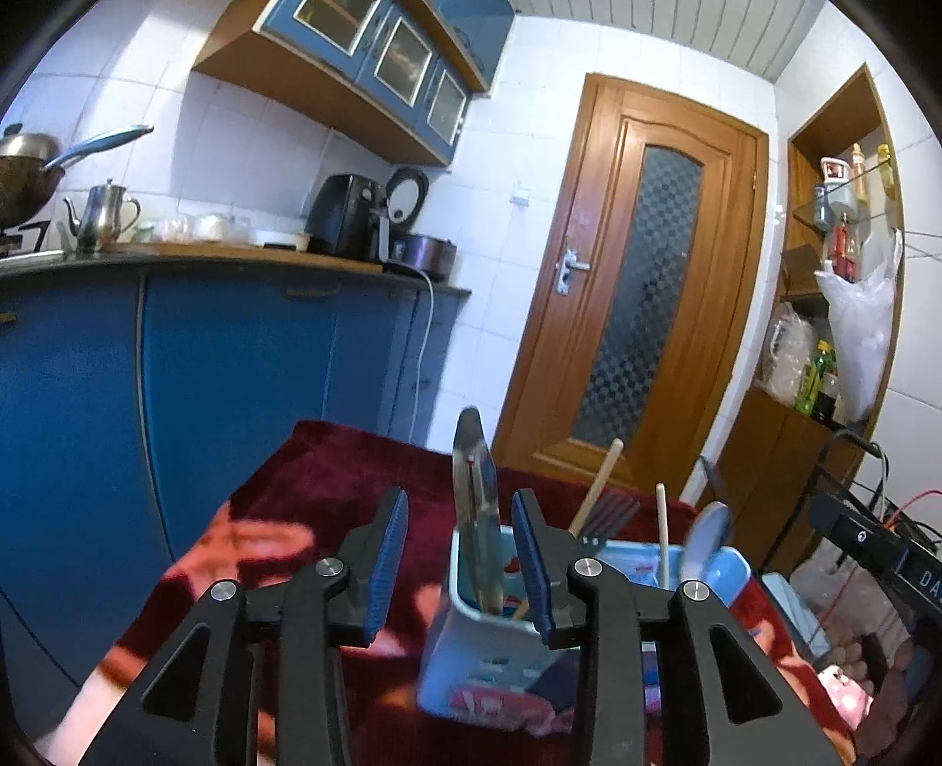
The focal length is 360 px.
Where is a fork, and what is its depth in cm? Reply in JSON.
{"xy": [612, 512], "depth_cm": 16.5}
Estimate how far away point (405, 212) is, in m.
1.347
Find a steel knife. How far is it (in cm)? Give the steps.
Position in the image: (474, 495)
Edges: (456, 514), (498, 509)
Span in pixels = √((498 − 456)² + (514 − 509)²) = 42 px
Actual span ≈ 1.9 cm
Depth = focal length × actual span ÷ span in pixels = 360 × 1.9 ÷ 42 = 16.3 cm
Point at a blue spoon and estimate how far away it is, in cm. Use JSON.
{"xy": [706, 530], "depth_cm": 16.6}
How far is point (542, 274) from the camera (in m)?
1.323
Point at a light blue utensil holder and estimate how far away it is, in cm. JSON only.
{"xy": [488, 642], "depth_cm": 12.0}
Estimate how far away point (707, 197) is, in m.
1.022
